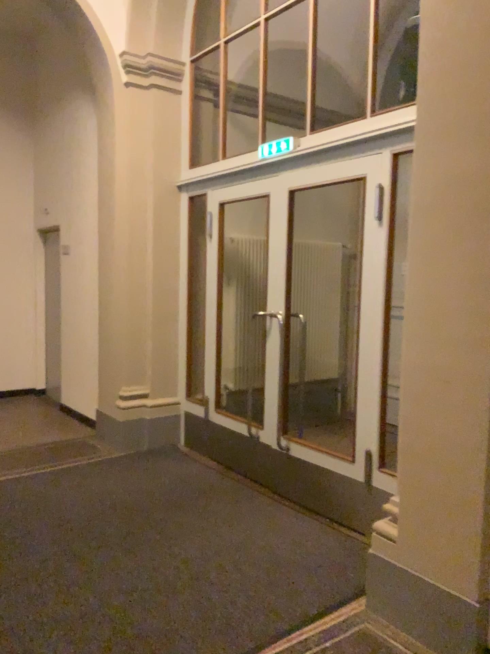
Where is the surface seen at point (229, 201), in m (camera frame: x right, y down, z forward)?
(-0.11, -0.91, 4.24)

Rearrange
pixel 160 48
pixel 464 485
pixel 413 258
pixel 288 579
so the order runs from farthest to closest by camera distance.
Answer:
pixel 160 48
pixel 288 579
pixel 413 258
pixel 464 485

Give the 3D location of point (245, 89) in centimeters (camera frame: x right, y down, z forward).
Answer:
(1, -169, 402)

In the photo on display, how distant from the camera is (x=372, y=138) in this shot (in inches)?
121

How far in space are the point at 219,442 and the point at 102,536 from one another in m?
1.46

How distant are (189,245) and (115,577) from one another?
110 inches

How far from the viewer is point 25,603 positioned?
96.1 inches

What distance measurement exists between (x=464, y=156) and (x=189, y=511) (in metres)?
2.58

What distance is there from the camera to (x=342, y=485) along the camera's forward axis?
130 inches

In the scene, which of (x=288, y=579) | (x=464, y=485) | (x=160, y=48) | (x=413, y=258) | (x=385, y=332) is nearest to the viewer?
(x=464, y=485)

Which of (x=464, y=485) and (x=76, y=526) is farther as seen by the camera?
(x=76, y=526)

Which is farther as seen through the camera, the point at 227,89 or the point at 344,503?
the point at 227,89

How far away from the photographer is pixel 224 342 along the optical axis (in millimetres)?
4418

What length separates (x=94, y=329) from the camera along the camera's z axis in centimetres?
482

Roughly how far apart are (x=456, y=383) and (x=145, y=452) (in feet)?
10.1

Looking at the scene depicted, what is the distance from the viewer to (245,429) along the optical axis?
411 cm

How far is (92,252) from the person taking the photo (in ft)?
15.8

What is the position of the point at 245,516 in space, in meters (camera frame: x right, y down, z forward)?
(0.01, 1.22, 3.40)

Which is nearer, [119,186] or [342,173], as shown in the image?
[342,173]

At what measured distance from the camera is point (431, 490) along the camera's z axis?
2.19 metres

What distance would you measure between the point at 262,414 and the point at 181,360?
116 cm

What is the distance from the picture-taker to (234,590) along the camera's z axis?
2.58 metres

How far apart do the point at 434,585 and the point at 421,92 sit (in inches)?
77.3
